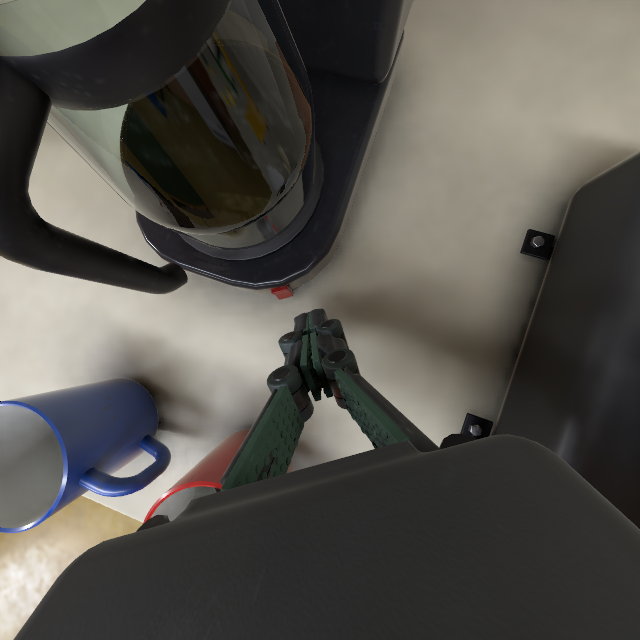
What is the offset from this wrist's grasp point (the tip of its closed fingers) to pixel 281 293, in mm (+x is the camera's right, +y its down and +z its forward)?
(-29, -34, 31)

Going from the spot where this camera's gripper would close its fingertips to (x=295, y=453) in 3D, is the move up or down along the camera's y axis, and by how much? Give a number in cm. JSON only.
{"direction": "down", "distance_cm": 11.2}

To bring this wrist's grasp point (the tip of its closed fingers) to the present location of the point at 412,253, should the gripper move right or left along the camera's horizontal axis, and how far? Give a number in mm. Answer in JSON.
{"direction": "right", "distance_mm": 88}

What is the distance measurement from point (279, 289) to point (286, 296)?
1.9 centimetres

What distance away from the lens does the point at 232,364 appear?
0.22 metres

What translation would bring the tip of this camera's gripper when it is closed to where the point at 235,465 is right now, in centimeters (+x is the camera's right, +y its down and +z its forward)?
(-2.2, 3.5, -9.7)

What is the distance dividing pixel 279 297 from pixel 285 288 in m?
0.02

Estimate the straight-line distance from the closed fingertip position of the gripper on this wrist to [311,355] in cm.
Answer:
4.1

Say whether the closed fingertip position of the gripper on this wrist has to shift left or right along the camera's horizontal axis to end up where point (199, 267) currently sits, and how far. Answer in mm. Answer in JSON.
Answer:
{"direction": "left", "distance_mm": 94}

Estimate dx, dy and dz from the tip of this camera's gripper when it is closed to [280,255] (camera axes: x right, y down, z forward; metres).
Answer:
(-0.027, -0.062, 0.015)

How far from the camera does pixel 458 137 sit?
0.21 m

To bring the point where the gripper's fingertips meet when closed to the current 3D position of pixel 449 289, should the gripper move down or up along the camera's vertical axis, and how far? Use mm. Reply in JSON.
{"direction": "up", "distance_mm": 38}

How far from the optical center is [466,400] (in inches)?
8.04

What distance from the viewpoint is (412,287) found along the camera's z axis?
21.1cm

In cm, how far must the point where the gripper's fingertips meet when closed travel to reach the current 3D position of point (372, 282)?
8.2

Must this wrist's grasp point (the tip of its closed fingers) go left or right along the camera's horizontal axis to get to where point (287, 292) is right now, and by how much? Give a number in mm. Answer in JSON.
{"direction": "left", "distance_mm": 24}

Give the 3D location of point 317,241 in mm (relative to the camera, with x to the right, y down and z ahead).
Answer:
(-2, -61, 183)

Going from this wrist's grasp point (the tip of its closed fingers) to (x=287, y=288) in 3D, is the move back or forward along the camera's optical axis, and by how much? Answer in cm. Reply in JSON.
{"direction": "forward", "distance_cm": 2.1}

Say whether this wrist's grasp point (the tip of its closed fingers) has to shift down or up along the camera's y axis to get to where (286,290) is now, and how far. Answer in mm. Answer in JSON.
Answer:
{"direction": "up", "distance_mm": 35}
